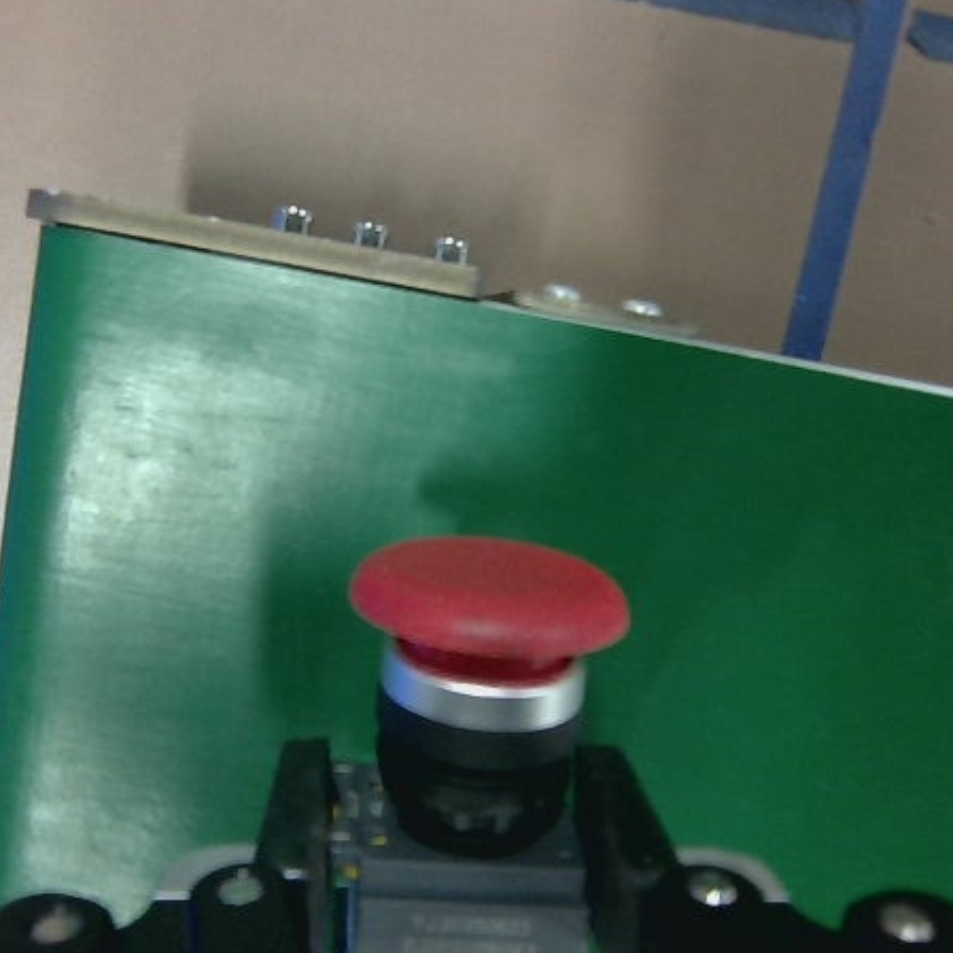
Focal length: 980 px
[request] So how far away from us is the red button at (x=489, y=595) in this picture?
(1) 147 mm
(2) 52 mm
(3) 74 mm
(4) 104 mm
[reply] (1) 147 mm
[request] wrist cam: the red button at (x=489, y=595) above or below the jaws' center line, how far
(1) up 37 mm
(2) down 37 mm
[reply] (1) up 37 mm
